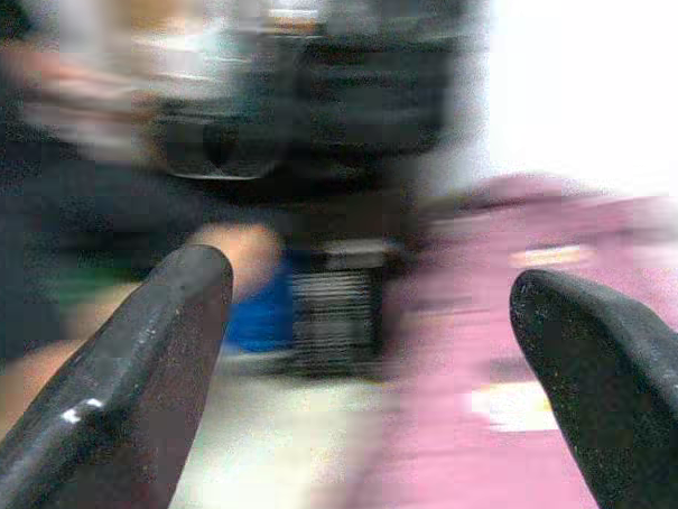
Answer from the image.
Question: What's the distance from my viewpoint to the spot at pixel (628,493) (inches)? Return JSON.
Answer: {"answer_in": 2.6}

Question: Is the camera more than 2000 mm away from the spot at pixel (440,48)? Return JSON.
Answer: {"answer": false}

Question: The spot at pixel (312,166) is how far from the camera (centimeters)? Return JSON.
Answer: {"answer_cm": 96.7}

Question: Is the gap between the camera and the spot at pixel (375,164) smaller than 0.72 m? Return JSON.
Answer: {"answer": false}

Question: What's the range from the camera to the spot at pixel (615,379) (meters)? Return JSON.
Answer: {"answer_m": 0.067}

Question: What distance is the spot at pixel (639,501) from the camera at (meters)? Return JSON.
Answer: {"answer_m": 0.064}

